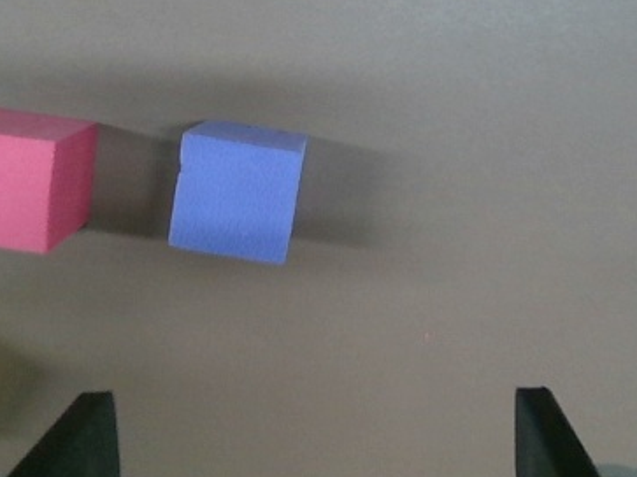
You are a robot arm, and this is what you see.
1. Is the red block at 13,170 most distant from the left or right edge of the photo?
Right
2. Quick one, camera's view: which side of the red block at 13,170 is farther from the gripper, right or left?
Left
